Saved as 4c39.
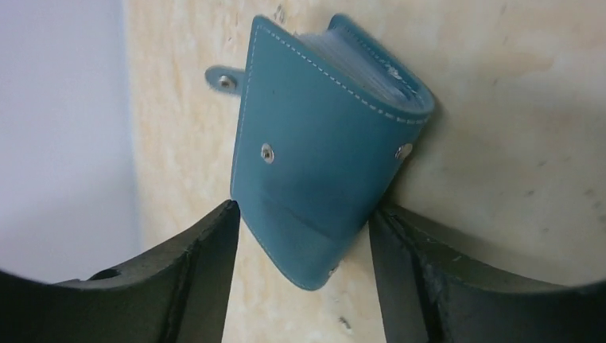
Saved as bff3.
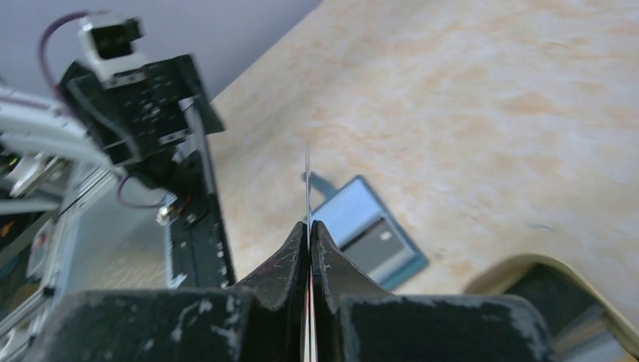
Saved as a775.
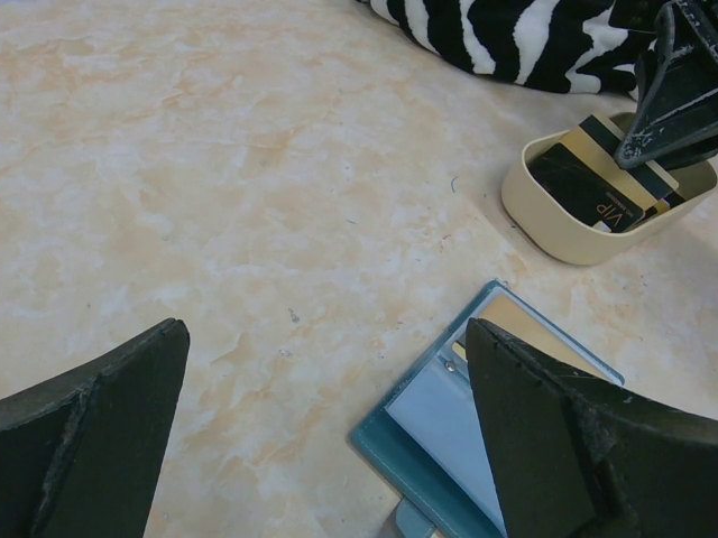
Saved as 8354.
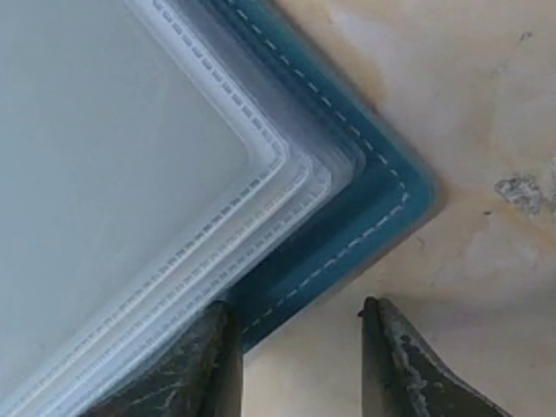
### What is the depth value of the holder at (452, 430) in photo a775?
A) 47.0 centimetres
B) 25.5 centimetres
B

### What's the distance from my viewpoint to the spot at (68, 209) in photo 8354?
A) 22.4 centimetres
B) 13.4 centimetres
B

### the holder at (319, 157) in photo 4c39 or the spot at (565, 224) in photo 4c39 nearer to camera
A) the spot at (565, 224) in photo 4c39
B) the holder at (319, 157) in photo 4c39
A

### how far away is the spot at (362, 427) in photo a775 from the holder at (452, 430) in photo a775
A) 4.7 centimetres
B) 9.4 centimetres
A

